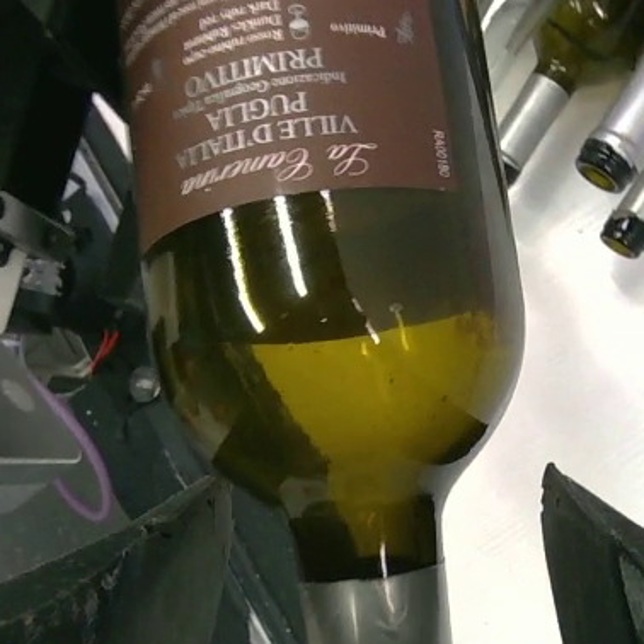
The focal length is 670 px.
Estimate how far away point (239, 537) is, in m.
0.521
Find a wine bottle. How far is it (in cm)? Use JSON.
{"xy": [592, 36], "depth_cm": 39.7}
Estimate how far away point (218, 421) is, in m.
0.114
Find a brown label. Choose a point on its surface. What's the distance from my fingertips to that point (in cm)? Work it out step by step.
Where the fingertips would meet: at (386, 487), depth ≈ 14.9 cm
Brown label: at (270, 92), depth ≈ 10.2 cm
Ahead = object depth - fingertip depth = 10.2 - 14.9 = -4.7 cm
Right of the fingertips ≈ -1.6 cm
Down from the fingertips ≈ -6.6 cm
Distance = sqrt(ahead^2 + right^2 + down^2) = sqrt((-4.7)^2 + (-1.6)^2 + (-6.6)^2) = 8.3 cm
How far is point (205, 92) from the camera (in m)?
0.103
